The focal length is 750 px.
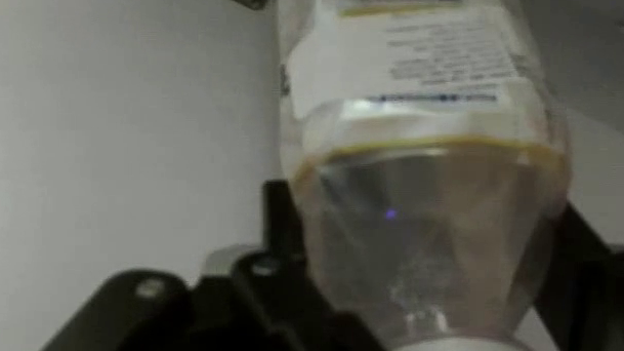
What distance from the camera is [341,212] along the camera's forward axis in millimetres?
142

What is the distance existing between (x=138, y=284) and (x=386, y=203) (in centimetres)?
4.9

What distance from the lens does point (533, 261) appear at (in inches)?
5.72

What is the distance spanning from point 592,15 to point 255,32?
1.242 ft

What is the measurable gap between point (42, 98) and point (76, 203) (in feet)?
0.140

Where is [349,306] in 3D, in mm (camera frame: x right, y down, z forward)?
(7, 24, 142)

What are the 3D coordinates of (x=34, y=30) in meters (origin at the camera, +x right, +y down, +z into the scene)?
(-0.092, -0.048, 0.244)

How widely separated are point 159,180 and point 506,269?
11.4 cm

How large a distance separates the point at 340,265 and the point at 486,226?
0.091ft

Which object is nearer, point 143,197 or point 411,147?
point 411,147

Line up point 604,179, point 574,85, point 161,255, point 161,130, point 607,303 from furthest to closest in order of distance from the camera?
1. point 574,85
2. point 604,179
3. point 161,130
4. point 161,255
5. point 607,303

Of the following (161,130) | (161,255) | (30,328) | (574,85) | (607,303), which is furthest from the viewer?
(574,85)

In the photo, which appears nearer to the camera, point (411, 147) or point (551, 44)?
point (411, 147)

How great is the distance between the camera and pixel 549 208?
0.480 ft

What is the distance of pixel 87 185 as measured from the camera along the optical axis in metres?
0.205

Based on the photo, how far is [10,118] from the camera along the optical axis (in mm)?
211

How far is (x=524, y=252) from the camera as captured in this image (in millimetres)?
142

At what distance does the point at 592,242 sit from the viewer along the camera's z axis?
14.0 cm

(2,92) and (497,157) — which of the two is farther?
(2,92)

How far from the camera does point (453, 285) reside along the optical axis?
138mm

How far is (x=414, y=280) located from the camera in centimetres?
13.8

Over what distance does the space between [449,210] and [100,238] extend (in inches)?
3.85

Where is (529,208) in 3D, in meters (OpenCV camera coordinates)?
(0.040, 0.006, 0.141)
